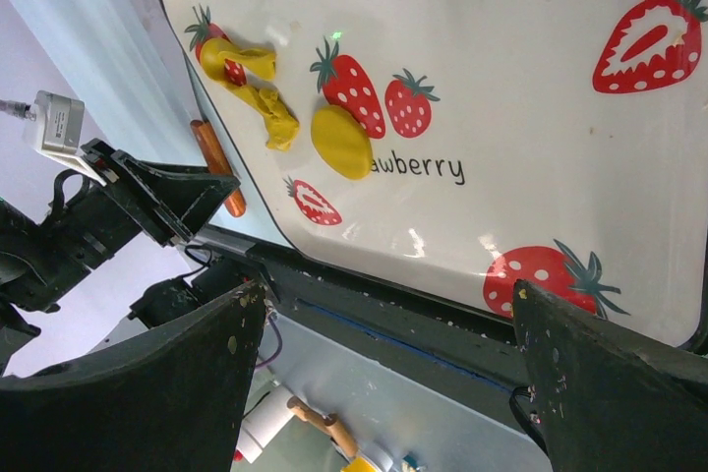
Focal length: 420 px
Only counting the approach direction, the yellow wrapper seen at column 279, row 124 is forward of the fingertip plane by 188 millimeters.
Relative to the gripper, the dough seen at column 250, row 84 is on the left.
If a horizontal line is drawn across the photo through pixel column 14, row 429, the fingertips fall above it.
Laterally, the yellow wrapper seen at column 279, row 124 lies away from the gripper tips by 83 millimeters left.
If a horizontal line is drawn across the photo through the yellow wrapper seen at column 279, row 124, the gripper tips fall below it.
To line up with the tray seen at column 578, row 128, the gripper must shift right.
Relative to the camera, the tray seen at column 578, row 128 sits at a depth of 181 millimeters.
